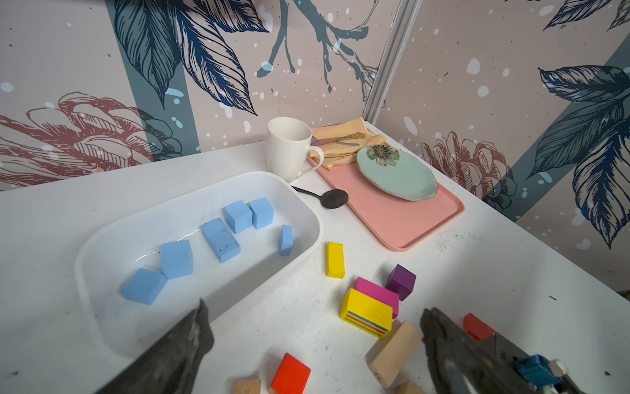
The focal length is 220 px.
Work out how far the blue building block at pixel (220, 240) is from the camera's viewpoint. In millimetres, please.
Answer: Approximately 311mm
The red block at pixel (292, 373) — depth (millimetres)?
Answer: Approximately 212mm
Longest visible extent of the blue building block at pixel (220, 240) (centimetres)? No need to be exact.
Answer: Approximately 6cm
